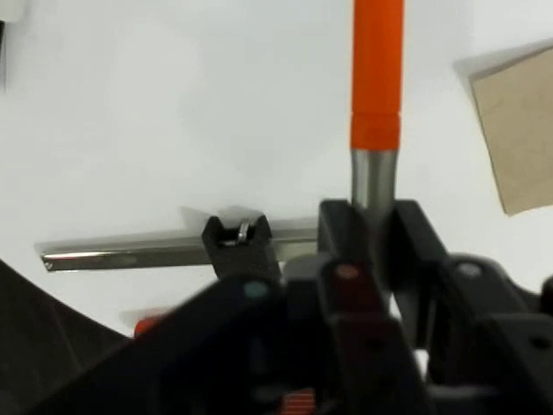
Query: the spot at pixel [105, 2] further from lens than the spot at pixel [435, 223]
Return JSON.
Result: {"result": false}
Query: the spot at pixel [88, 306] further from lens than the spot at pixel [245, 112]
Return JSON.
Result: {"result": true}
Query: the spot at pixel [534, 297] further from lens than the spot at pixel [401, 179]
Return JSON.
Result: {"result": false}
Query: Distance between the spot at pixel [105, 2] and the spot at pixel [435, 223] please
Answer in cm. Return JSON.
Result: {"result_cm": 24.3}
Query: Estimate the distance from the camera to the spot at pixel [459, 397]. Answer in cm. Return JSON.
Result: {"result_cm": 9.8}
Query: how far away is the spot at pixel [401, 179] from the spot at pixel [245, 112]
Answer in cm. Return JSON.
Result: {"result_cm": 10.5}
